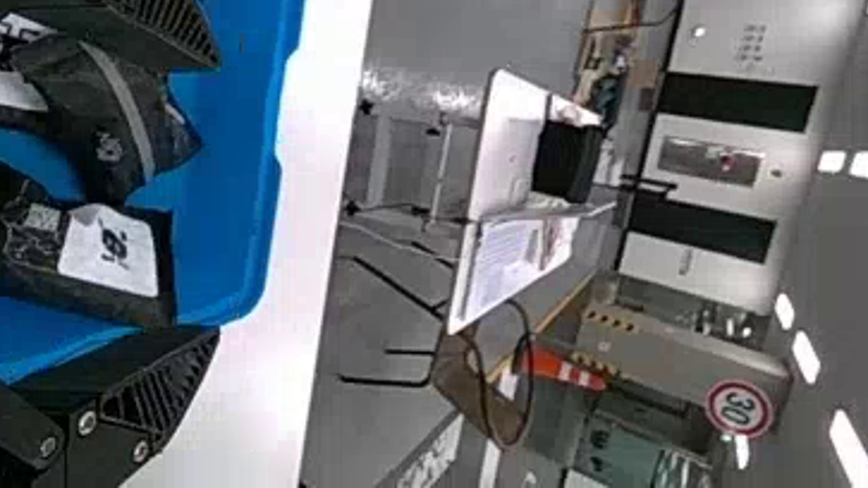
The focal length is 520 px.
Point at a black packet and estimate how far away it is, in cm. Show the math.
Location: (75, 257)
Endpoints: (57, 308), (82, 203)
Span in the image = √((82 - 57)² + (308 - 203)²) = 108 px
Physical span ≈ 5.9 cm
Depth = focal length · physical span / span in the image = 520 · 5.9 / 108 = 28.4 cm
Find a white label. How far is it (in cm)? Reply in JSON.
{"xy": [108, 254], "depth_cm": 29.8}
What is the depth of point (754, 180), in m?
7.663
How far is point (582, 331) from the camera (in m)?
7.755
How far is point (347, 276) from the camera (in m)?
2.080
